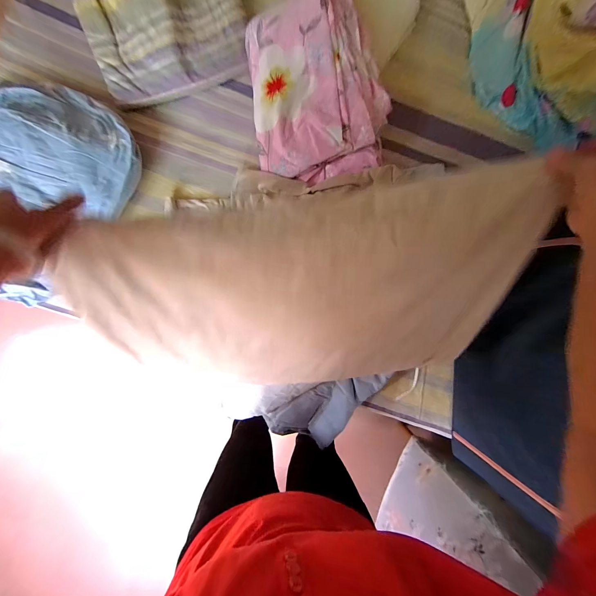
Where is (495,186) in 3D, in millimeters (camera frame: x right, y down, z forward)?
(235, -133, 310)

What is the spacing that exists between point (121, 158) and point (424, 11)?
901 millimetres

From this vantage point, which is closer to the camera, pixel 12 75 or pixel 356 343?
pixel 356 343

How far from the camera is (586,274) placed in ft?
0.863

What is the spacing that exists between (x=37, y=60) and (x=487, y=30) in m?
1.200

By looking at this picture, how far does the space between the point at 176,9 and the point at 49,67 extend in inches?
14.73

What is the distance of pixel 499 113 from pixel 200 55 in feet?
2.711

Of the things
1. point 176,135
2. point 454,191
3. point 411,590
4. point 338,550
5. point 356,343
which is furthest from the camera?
point 176,135

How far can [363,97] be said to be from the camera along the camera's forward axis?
0.605 metres

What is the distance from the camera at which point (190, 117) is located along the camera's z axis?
684mm

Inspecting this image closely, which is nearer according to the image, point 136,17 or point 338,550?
point 338,550

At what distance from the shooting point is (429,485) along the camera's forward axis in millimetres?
893

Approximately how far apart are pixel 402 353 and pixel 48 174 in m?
0.805

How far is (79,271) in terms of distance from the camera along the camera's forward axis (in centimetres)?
32.0

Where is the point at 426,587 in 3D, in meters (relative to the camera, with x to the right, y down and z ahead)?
(0.104, 0.233, 0.210)

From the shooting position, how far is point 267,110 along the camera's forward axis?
61.3cm

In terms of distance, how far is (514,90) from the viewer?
713 mm

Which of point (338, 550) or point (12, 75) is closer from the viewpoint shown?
point (338, 550)

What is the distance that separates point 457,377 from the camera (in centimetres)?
71.0

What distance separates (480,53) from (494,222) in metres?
0.772

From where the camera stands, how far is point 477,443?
25.22 inches

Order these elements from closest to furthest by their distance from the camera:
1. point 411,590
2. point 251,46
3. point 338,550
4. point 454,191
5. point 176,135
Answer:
point 411,590 → point 338,550 → point 454,191 → point 251,46 → point 176,135

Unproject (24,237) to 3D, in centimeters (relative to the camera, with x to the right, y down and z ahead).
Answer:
(-26.7, -5.9, 25.5)
